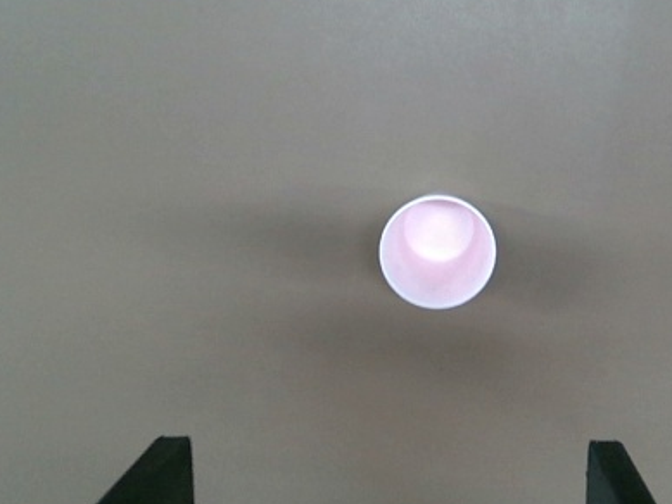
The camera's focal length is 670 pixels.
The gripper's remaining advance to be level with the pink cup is 35.8cm.
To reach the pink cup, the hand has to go right.
